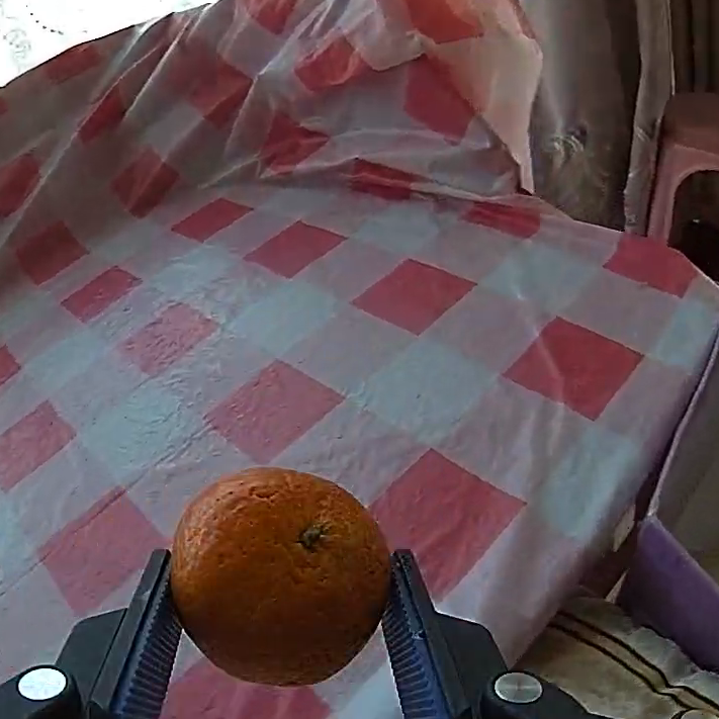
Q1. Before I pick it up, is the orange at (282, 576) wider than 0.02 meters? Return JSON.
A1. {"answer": true}

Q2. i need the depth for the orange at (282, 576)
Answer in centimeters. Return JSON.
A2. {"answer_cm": 10.0}

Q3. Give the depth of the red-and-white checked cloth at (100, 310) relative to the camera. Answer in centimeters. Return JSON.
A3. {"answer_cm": 45.2}

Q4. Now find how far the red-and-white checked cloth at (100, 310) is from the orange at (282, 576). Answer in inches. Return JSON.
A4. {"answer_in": 15.5}

